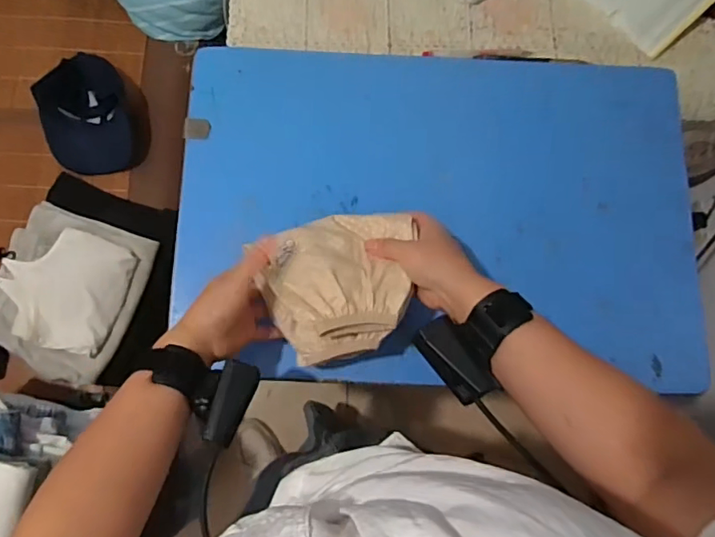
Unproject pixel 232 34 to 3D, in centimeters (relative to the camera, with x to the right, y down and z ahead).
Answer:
(-16.4, -30.7, 67.8)

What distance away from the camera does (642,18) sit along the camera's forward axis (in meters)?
0.71

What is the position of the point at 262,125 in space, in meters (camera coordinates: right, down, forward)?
(-0.116, -0.173, 0.628)

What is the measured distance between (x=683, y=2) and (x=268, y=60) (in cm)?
53.5

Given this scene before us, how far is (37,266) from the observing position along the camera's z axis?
801mm

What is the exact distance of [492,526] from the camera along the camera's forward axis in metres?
0.23

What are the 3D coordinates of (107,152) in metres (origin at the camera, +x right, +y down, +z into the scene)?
(-0.469, -0.217, 0.950)

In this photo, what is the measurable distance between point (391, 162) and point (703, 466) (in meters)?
0.42

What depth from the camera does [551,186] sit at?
657 millimetres

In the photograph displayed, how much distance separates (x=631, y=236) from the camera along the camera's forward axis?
64.4 centimetres

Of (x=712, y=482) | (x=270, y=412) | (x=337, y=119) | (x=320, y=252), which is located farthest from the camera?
(x=270, y=412)

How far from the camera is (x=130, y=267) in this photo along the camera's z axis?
0.84 meters

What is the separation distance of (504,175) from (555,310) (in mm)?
171

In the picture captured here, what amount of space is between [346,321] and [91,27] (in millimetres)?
900

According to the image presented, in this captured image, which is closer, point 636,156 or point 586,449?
point 586,449

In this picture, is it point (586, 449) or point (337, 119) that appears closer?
point (586, 449)

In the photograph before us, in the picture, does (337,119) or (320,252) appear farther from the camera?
(337,119)

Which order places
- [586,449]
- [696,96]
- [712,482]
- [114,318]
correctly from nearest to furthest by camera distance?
[712,482]
[586,449]
[696,96]
[114,318]

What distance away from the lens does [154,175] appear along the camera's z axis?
97.7cm

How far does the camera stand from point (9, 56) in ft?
3.21

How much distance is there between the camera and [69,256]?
80.5cm

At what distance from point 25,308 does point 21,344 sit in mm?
64

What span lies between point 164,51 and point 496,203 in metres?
0.75
